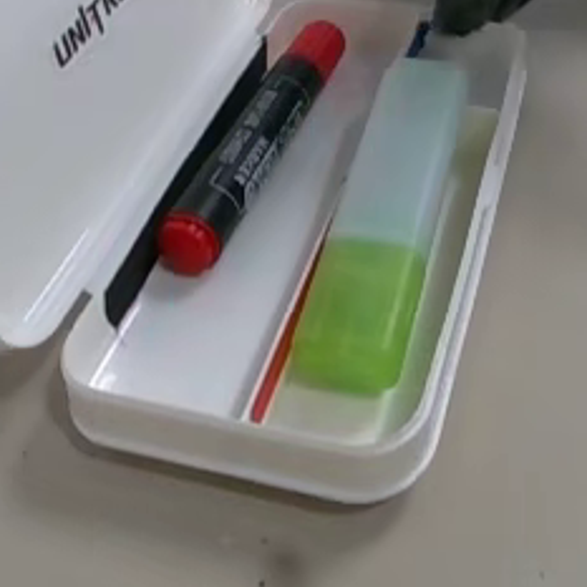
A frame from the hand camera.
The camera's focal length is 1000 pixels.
<question>Check whether the stubby lime-green highlighter measures more than 1 cm from side to side. (yes/no)</question>
<answer>yes</answer>
<question>What's the length of the vector from the red marker at 195,233 to the stubby lime-green highlighter at 351,336? Answer in cm. Roughly is fine.</question>
<answer>5 cm</answer>
